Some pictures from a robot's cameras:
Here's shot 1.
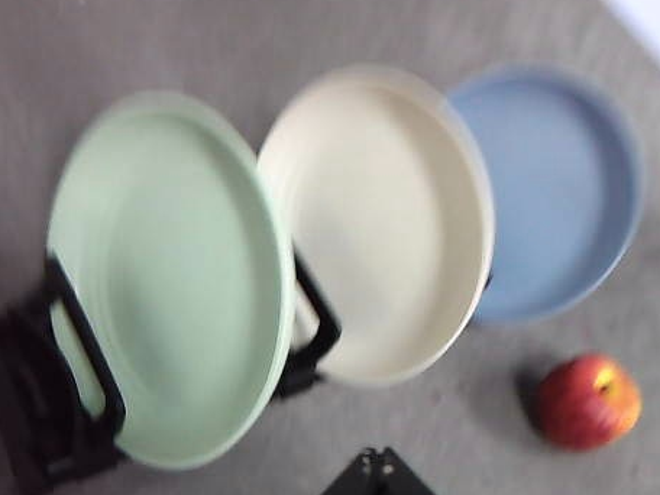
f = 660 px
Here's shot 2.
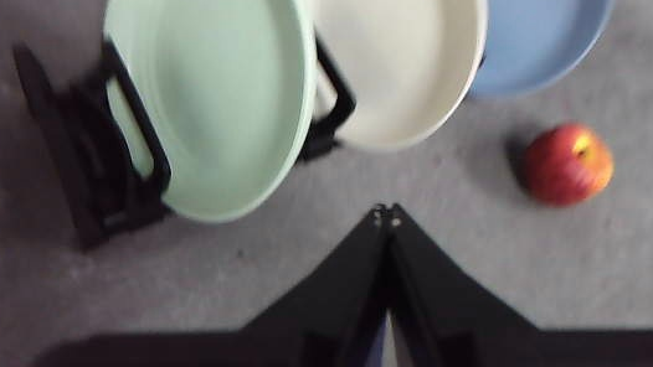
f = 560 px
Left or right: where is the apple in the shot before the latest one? right
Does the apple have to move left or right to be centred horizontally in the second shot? left
